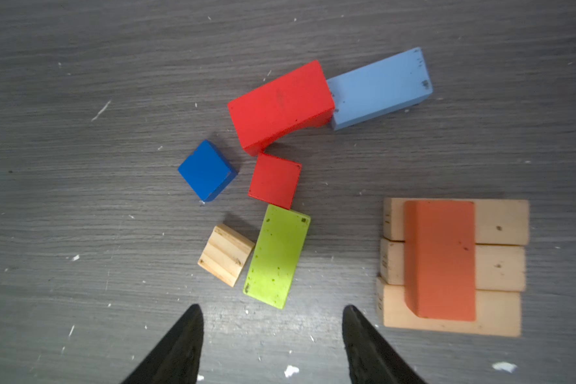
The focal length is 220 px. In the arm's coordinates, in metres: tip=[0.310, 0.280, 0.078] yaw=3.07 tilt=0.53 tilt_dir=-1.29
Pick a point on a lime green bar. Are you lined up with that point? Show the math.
Lime green bar: pixel (277, 258)
Going straight down, the gripper lands at: (289, 274)
Offset right in the image: about -0.007 m
Offset up in the image: about 0.010 m
Image right, in the arm's axes = (cos(yaw), sin(yaw)) = (cos(3.07), sin(3.07)) = (-0.997, 0.072)
Image up, in the arm's axes = (-sin(yaw), cos(yaw)) = (-0.072, -0.997)
Move = offset right * image right + offset up * image up = -0.007 * (-0.997, 0.072) + 0.010 * (-0.072, -0.997) = (0.006, -0.010) m
New position = tip + move = (0.310, 0.280) + (0.006, -0.010) = (0.316, 0.270) m
Distance to move = sqrt(0.006^2 + (-0.010)^2) = 0.012 m
Lined up (within 0.02 m)? 0.012 < 0.02, so yes
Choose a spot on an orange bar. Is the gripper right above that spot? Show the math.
Orange bar: pixel (440, 261)
Going straight down, the gripper lands at: (289, 274)
Offset right in the image: about 0.082 m
Offset up in the image: about 0.015 m
Image right, in the arm's axes = (cos(yaw), sin(yaw)) = (cos(3.07), sin(3.07)) = (-0.997, 0.072)
Image up, in the arm's axes = (-sin(yaw), cos(yaw)) = (-0.072, -0.997)
Move = offset right * image right + offset up * image up = 0.082 * (-0.997, 0.072) + 0.015 * (-0.072, -0.997) = (-0.083, -0.009) m
New position = tip + move = (0.310, 0.280) + (-0.083, -0.009) = (0.227, 0.271) m
Distance to move = sqrt((-0.083)^2 + (-0.009)^2) = 0.083 m
Lined up (within 0.02 m)? 0.083 >= 0.02, so no
